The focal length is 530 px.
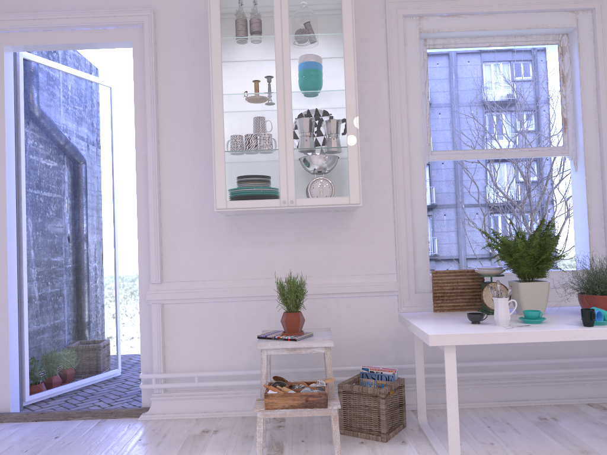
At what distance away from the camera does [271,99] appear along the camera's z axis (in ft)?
9.64

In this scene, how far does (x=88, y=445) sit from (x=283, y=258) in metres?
1.49

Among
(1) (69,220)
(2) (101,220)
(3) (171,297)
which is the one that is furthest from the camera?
(2) (101,220)

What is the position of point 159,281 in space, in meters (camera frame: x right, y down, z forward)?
(-0.89, 0.34, 3.25)

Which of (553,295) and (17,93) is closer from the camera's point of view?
(553,295)

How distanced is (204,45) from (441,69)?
1.56 metres

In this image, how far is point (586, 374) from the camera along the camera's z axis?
3279 mm

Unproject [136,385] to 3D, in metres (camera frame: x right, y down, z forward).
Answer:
(-1.28, 1.21, 4.02)

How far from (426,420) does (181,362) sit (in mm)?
1506

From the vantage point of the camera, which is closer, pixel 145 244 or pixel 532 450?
pixel 532 450

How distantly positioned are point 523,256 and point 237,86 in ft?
5.86

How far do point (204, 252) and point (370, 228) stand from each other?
1055 millimetres

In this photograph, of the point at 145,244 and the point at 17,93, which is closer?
the point at 145,244

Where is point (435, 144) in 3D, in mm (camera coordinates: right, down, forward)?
(873, -551, 3479)

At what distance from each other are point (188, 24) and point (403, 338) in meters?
2.41

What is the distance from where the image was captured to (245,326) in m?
3.29

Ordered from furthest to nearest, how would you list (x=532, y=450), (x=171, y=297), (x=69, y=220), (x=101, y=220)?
(x=101, y=220) > (x=69, y=220) > (x=171, y=297) > (x=532, y=450)

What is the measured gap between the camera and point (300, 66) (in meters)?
2.95

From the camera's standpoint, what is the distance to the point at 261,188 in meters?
2.92

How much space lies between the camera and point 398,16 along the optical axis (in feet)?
11.0

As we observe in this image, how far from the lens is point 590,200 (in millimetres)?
3352

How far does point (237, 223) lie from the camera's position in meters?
3.31

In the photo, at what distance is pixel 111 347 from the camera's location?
4234 mm
